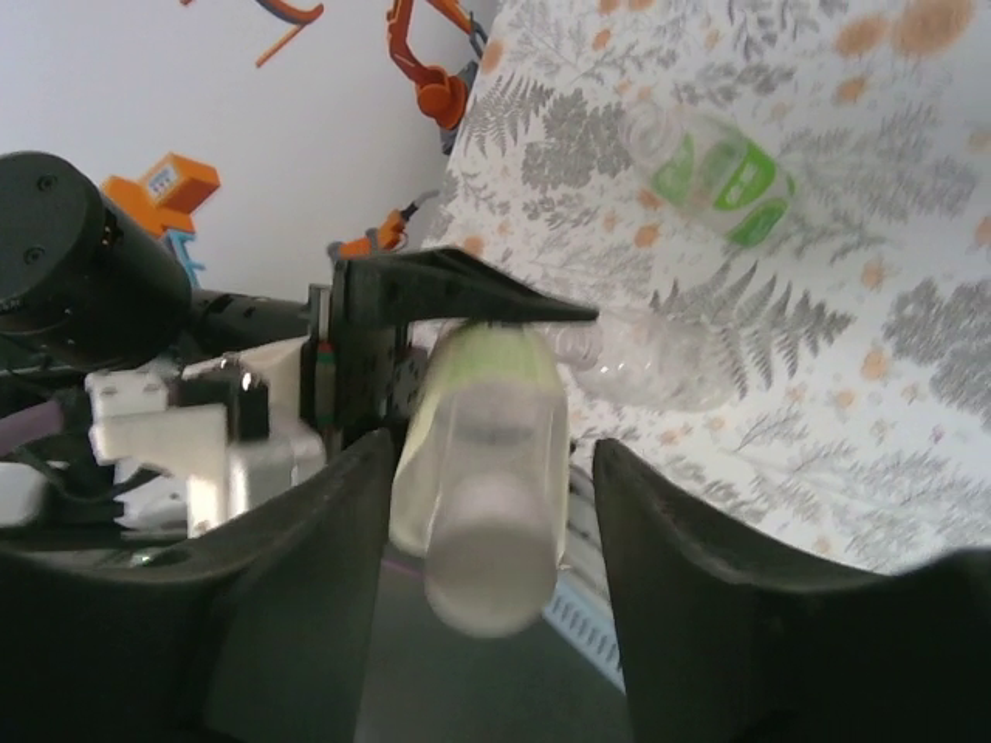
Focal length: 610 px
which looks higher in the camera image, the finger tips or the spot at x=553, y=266 The spot at x=553, y=266
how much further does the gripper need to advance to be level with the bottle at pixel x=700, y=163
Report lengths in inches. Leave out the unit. 9.5
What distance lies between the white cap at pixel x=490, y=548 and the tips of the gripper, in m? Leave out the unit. 0.027
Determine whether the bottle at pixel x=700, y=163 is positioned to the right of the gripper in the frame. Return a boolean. True
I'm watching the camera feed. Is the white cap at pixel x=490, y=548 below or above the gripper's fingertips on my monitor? Below
